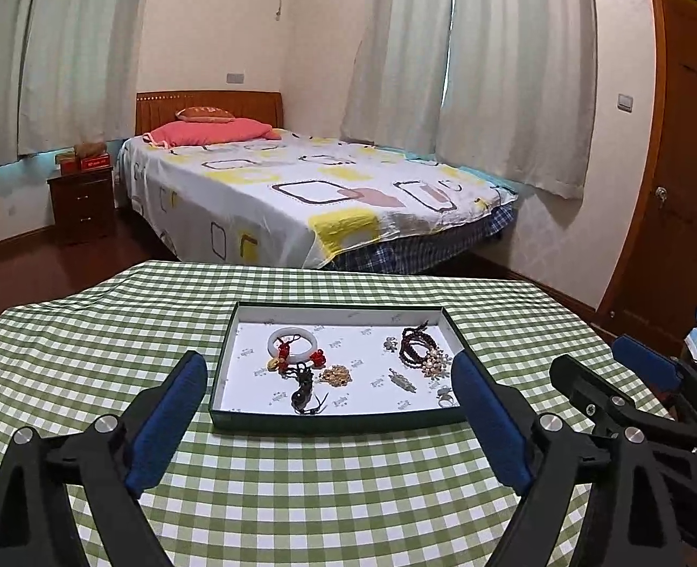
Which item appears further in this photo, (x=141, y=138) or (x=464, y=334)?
(x=141, y=138)

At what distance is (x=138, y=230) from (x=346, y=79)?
1894mm

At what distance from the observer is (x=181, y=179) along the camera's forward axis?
3.713 ft

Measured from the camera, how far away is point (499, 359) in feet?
1.56

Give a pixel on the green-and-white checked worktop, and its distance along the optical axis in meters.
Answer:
[309, 511], 0.254 meters

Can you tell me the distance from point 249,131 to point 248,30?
1.13 metres

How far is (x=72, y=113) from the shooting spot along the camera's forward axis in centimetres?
139.6

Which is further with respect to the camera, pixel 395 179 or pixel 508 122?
pixel 508 122

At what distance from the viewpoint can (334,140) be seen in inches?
93.24

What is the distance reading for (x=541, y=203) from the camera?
159.0 cm

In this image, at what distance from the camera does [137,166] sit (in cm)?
155.0

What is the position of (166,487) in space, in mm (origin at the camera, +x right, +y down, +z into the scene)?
(-171, 201, 240)

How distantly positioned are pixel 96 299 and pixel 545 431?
0.65m

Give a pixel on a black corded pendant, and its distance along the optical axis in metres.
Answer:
[305,392], 0.374 metres

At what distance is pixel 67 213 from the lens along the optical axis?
1.49 metres

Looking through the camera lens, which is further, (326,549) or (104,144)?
(104,144)

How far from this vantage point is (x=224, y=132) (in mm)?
1965

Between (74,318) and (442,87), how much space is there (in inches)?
81.94

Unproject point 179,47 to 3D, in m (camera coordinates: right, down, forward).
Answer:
(-1.286, -1.815, 1.835)
